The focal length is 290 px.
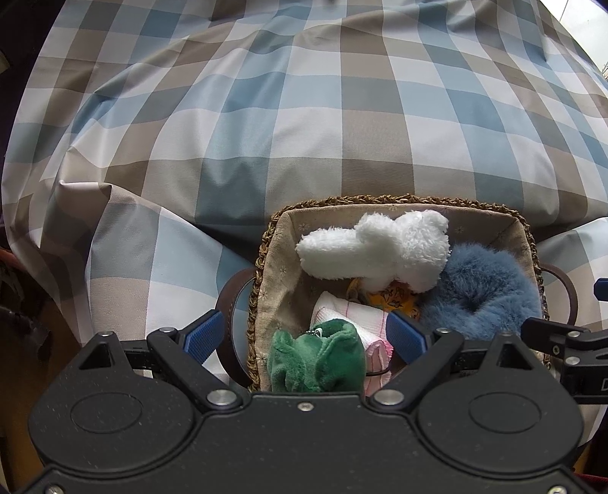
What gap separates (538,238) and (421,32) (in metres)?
0.345

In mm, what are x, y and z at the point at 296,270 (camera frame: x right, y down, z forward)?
(-8, 19, 232)

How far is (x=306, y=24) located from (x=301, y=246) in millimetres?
372

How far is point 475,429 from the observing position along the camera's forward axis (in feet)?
0.134

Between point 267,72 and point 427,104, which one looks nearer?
point 427,104

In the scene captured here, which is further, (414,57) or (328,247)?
(414,57)

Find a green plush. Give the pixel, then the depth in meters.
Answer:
(314, 360), 0.131 meters

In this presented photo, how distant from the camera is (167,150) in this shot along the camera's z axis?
0.794 feet

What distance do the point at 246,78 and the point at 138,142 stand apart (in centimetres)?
14.0

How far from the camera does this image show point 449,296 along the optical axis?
0.195m

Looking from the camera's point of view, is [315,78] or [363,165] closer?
[363,165]

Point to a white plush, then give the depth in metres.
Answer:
(376, 248), 0.188 metres

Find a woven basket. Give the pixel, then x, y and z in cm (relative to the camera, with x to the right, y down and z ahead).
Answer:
(398, 201), at (7.2, -3.6, 21.2)

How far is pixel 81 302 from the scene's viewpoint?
0.887ft

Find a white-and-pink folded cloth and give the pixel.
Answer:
(353, 315)

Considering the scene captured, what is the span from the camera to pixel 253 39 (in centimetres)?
30.9

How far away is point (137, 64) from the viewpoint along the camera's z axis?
29.4cm

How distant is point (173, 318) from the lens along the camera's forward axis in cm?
18.1

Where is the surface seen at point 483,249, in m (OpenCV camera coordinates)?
(0.143, 0.002, 0.196)

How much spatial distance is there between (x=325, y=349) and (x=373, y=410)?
79 mm

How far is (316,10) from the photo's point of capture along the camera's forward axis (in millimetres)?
357
